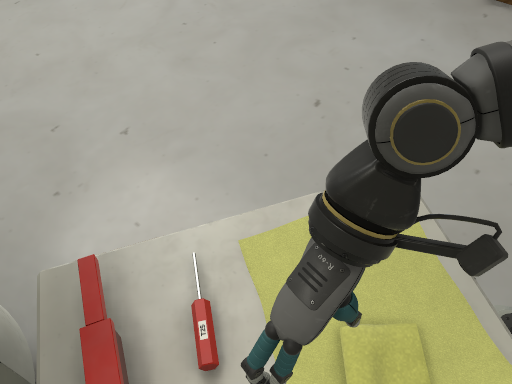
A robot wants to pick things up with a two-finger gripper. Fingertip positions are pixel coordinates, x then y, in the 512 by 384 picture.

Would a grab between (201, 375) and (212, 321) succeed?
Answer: No

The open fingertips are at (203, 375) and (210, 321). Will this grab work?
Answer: No

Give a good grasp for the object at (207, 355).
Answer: [[187, 339], [223, 331]]

